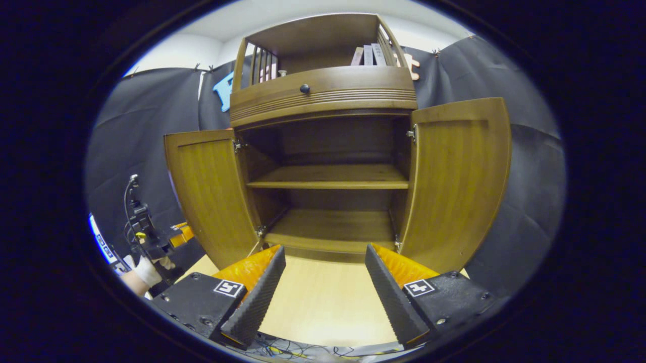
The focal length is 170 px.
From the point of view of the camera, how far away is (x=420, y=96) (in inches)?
10.36

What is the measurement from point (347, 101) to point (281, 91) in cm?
6.1

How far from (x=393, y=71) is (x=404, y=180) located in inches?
4.70

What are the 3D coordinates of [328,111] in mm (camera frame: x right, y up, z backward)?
(4, 70, -120)

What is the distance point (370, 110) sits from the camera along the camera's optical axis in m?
0.113

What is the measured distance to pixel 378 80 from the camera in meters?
0.101

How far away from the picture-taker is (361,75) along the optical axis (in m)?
0.102

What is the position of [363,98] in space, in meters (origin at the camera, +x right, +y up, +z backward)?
(0.031, 0.079, -0.109)

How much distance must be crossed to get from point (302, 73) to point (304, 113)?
0.046 metres

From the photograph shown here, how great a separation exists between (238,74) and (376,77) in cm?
17.2

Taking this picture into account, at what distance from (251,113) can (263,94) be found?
25 mm

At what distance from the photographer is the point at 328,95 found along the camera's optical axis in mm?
114

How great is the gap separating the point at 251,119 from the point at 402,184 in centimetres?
15.9

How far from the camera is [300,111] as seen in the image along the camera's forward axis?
0.403 ft

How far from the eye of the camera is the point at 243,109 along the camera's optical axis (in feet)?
0.428

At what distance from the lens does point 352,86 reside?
0.108 meters

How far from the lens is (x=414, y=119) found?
0.337 ft

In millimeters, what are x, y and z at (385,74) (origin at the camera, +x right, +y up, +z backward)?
(52, 106, -97)
